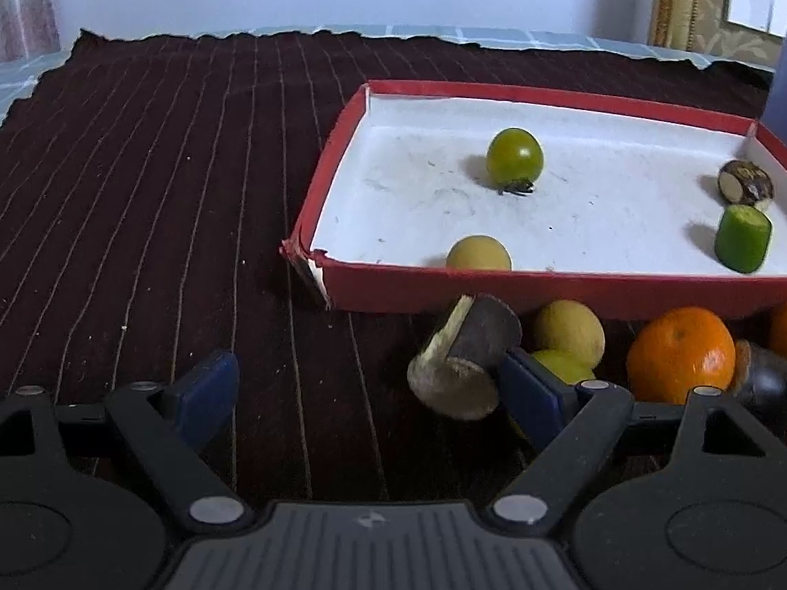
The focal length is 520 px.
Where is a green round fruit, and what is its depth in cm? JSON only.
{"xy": [514, 155], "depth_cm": 28.0}
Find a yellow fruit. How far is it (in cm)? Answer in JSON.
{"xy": [568, 327], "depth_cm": 18.0}
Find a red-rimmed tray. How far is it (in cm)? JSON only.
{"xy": [615, 230], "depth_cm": 26.2}
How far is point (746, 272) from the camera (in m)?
0.22
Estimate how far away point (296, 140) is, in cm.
35.3
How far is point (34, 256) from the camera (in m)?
0.25
